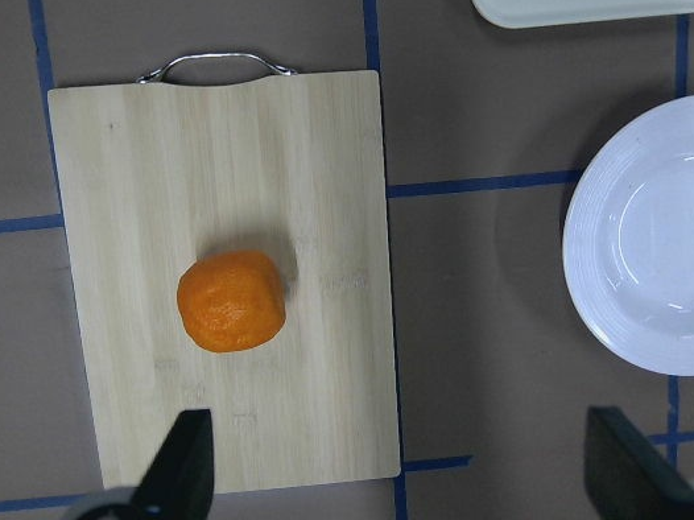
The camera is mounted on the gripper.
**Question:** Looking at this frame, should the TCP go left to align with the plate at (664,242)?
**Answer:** no

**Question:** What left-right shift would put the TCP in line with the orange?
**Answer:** left: 93 millimetres

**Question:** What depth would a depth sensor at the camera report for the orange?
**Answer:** about 412 millimetres

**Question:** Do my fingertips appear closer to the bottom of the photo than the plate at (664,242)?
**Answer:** yes

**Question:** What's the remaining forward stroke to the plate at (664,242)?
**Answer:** about 334 millimetres

